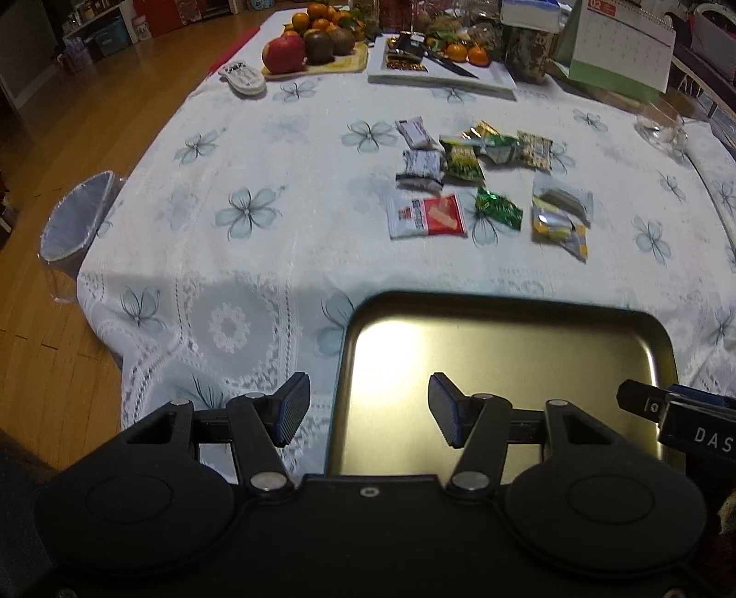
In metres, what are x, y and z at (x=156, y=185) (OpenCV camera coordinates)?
(-0.300, -0.161, 0.386)

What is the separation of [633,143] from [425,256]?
0.502 m

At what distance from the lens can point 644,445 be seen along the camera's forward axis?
222mm

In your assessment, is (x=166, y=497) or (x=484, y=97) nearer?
(x=166, y=497)

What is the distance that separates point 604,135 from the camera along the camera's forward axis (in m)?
0.434

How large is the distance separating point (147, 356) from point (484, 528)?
273 millimetres

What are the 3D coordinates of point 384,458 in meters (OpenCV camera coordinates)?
(0.009, 0.116, 0.235)

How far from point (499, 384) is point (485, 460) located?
0.209 meters

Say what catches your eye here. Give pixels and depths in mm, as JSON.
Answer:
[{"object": "white tablecloth", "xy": [258, 152], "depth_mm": 400}, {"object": "snacks", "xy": [499, 209], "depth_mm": 331}, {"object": "metal tray", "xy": [658, 350], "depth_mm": 249}, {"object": "red apple", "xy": [283, 53], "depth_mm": 451}, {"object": "white plate", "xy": [442, 76], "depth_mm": 455}]

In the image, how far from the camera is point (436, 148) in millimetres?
395

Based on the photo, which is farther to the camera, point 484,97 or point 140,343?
point 484,97

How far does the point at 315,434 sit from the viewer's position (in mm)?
271

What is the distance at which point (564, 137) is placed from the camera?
16.62 inches

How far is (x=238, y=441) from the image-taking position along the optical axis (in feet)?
0.247

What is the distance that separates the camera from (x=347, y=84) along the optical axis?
1.560 ft

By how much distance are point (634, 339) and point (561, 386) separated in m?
0.107

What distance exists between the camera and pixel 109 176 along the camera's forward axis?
0.474 m

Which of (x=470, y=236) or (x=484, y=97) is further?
(x=484, y=97)
